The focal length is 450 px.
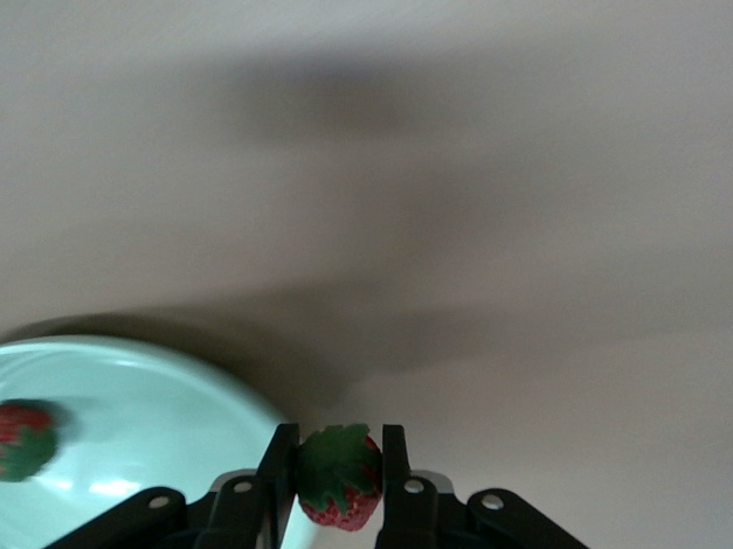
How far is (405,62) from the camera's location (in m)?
0.160

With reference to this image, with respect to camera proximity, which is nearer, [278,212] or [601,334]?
[278,212]

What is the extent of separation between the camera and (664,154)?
0.584 ft

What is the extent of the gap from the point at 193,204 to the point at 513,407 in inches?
7.24

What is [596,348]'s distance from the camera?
0.220m

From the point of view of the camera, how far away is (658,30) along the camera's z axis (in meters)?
0.158

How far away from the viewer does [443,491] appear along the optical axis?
12.6cm

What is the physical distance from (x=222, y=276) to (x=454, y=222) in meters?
0.101

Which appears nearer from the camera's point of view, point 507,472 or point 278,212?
point 278,212

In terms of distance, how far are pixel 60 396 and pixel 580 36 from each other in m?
0.272

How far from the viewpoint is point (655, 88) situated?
0.547 feet

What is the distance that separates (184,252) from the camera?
190 millimetres

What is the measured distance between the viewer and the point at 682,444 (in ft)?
0.828

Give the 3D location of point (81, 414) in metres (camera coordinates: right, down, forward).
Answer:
(-0.142, 0.070, 0.223)

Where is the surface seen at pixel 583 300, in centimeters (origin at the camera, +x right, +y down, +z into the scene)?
(10.0, 1.2, 20.7)

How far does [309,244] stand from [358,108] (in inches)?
2.29

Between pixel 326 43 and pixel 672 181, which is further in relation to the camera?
pixel 672 181
